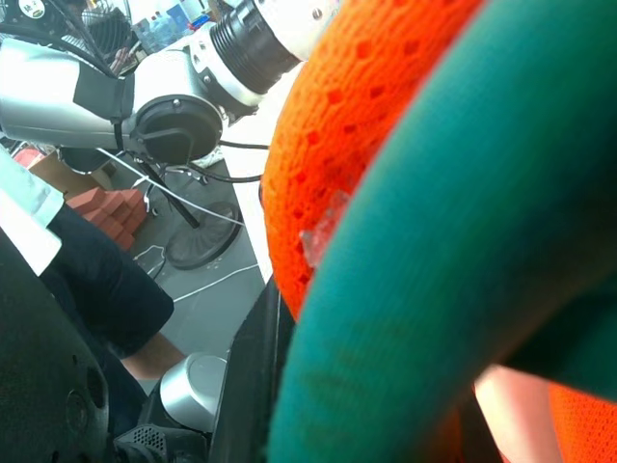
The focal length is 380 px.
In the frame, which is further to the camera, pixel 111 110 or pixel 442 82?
pixel 111 110

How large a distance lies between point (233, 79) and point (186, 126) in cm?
4.7

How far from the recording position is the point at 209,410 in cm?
38.4

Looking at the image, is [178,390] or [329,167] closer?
[329,167]

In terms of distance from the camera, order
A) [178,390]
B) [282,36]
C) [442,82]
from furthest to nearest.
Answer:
[178,390] → [282,36] → [442,82]

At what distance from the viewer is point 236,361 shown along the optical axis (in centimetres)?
6.9

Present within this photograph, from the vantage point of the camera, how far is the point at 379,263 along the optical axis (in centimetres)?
5.3

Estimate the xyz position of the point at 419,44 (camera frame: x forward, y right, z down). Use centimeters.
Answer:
(5.6, 1.7, -2.8)

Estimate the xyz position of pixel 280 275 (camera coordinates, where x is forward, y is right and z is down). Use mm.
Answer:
(69, -4, 8)

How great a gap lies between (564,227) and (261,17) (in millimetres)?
236

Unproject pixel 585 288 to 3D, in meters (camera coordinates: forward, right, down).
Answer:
(0.057, 0.043, 0.009)

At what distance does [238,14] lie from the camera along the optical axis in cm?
24.3

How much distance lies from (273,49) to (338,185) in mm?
211

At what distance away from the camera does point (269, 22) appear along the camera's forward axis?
235 mm

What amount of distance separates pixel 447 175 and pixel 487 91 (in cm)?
1.1

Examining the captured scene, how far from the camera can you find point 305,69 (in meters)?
0.061

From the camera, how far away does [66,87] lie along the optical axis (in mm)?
267

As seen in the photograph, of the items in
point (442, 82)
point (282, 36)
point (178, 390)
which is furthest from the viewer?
point (178, 390)

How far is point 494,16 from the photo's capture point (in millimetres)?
47

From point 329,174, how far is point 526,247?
3.1 centimetres

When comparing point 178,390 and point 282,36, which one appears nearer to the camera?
point 282,36

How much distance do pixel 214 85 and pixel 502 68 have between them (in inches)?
9.66

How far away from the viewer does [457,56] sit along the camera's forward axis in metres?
0.049
